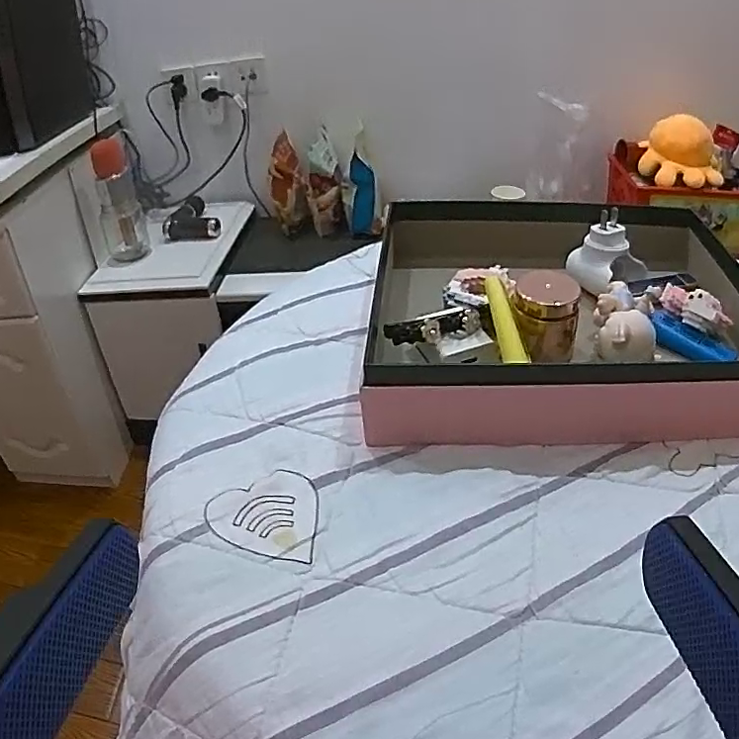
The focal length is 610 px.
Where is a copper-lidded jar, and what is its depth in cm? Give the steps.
Pixel: (545, 299)
Edge pixels: (515, 316), (578, 316)
Size in pixels = 578 - 515 = 63 px
Physical size: about 4.2 cm
Distance = focal length * physical size / size in pixels = 610 * 4.2 / 63 = 40.7 cm
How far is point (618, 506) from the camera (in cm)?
31.5
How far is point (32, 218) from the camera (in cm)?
97.2
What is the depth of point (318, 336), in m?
0.461
